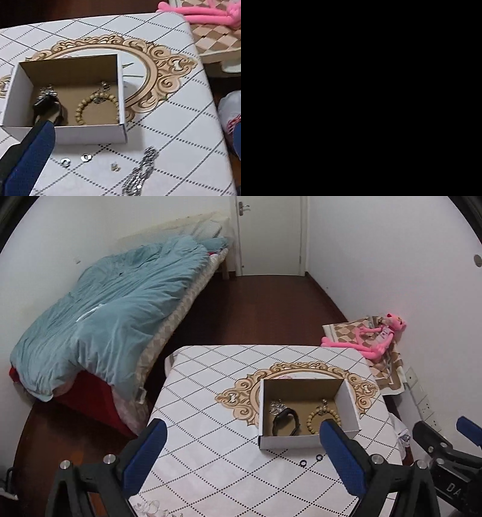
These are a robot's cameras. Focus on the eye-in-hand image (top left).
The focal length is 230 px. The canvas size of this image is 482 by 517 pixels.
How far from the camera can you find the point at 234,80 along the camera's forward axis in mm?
840

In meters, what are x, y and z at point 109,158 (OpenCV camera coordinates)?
(-0.017, 0.092, 0.332)

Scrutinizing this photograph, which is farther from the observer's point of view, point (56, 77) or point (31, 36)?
point (31, 36)

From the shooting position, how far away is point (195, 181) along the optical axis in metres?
0.298

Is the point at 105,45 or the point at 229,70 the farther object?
the point at 229,70

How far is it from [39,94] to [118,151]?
0.180m

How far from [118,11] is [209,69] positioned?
69.2 centimetres

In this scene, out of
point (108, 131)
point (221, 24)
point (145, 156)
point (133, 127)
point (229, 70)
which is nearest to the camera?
point (108, 131)

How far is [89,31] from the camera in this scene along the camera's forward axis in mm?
480

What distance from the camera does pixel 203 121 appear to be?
0.345 metres

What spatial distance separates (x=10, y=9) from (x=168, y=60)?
4.481 ft

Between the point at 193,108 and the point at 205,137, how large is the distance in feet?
0.181

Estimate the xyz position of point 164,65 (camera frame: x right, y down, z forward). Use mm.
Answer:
(81, -60, 412)

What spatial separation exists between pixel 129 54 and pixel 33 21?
3.428 feet

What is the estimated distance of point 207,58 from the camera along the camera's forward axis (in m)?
0.704

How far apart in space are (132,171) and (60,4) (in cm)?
127.5

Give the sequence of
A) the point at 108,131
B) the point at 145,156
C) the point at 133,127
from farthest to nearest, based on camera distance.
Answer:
the point at 133,127 → the point at 145,156 → the point at 108,131

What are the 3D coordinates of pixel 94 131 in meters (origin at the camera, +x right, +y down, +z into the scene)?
(-0.035, 0.045, 0.298)

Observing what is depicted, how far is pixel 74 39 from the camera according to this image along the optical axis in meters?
0.472

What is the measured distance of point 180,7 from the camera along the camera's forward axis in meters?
0.817

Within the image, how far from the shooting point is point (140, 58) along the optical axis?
0.426m

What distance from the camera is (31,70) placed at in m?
0.371

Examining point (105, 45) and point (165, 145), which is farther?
point (105, 45)
